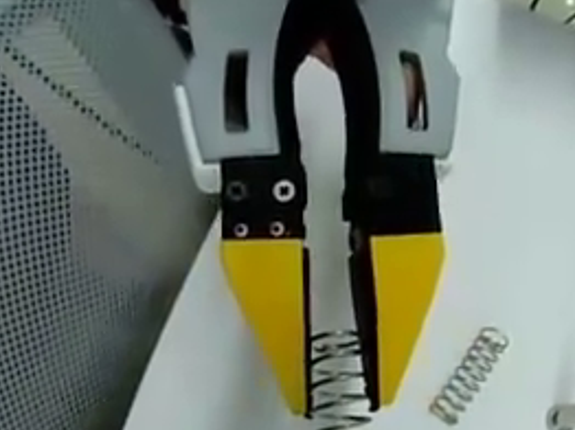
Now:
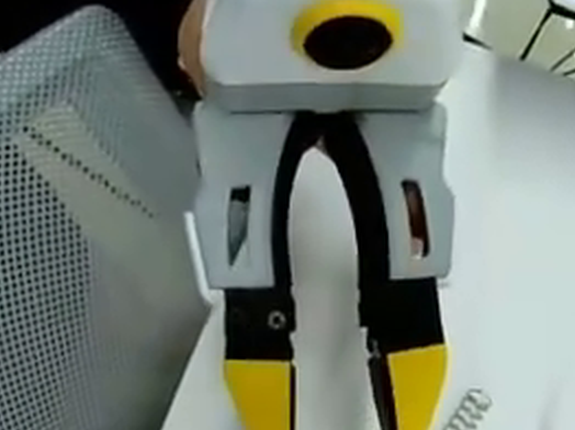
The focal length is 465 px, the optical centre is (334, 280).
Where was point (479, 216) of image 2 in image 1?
[488, 152]
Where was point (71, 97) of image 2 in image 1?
[58, 13]
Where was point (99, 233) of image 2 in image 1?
[84, 159]
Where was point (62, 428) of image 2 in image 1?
[39, 372]
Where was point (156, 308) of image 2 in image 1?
[145, 245]
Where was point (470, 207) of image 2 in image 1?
[479, 143]
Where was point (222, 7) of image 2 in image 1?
out of view
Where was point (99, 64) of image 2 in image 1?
out of view
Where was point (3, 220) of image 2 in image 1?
out of view
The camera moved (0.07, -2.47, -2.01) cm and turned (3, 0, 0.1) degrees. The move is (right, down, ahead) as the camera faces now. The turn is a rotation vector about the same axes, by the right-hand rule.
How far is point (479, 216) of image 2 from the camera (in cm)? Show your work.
In image 1: (488, 152)
Lens distortion: too large to triangulate
Estimated depth ≈ 31.4 cm
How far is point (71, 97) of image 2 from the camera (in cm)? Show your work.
In image 1: (58, 13)
Lens distortion: too large to triangulate
Estimated depth ≈ 18.0 cm
